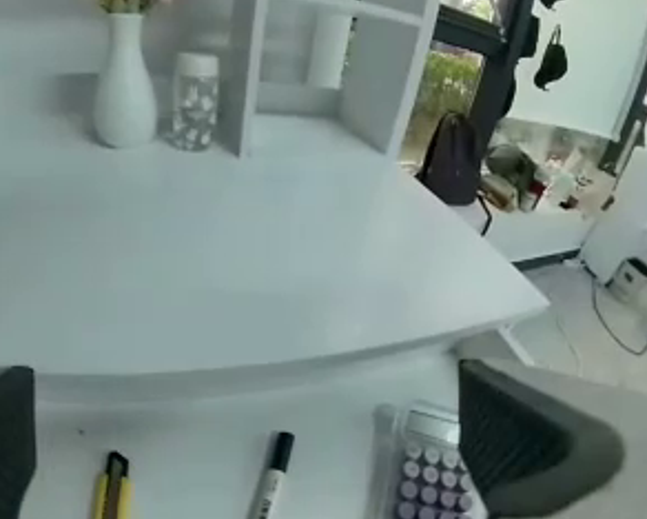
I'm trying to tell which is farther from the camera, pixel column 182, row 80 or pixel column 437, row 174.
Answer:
pixel column 437, row 174
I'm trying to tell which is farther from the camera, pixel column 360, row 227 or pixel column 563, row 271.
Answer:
pixel column 563, row 271
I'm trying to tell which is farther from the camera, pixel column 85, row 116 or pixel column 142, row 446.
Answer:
pixel column 85, row 116
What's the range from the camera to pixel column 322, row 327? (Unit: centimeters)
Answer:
approx. 27.7 centimetres
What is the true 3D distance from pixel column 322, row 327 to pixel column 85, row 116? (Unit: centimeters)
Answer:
approx. 59.4 centimetres
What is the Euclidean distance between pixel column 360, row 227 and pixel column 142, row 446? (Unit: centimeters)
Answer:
approx. 33.3 centimetres
